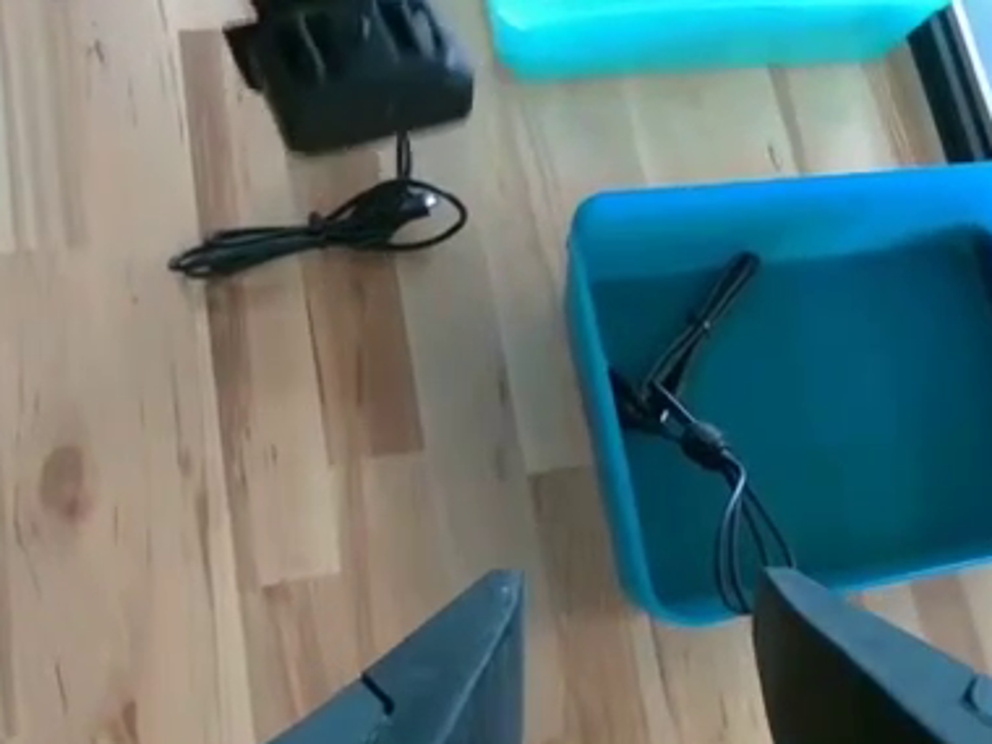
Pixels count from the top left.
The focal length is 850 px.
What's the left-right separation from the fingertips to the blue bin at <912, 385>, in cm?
16.9 right
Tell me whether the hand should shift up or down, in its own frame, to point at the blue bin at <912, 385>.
down
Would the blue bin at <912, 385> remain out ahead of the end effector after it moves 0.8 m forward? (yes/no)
no
